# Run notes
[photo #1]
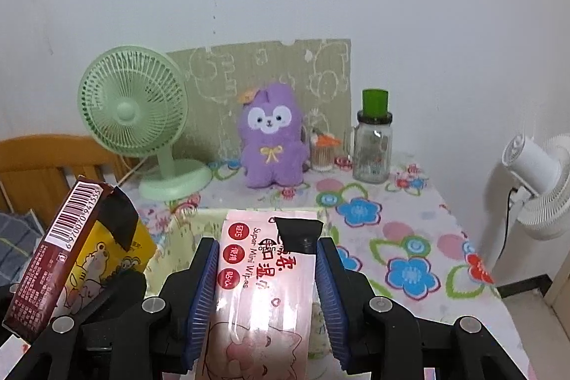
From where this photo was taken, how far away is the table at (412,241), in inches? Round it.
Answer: roughly 17 inches
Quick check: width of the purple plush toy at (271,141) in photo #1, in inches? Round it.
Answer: roughly 5 inches
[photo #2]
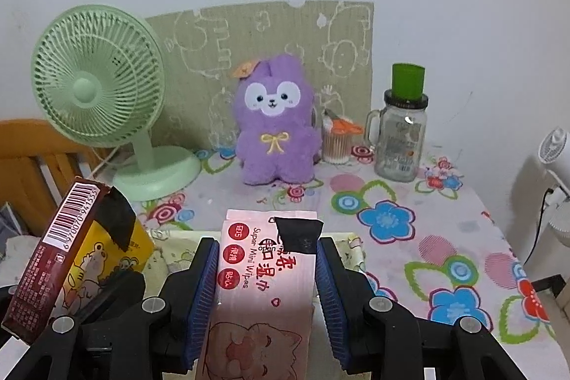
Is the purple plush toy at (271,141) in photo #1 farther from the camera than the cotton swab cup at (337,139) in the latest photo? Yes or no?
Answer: yes
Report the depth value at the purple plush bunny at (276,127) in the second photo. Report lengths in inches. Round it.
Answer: roughly 19 inches
